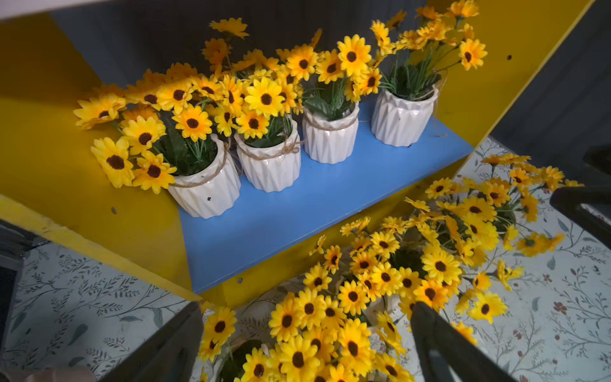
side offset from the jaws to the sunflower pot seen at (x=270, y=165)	left 46mm
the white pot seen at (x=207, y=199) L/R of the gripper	left
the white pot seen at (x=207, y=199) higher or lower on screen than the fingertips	higher
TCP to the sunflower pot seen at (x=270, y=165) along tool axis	208mm
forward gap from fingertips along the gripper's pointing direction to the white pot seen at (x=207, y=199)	180mm
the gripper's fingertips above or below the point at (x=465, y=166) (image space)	below
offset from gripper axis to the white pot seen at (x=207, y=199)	left 127mm, then down 47mm
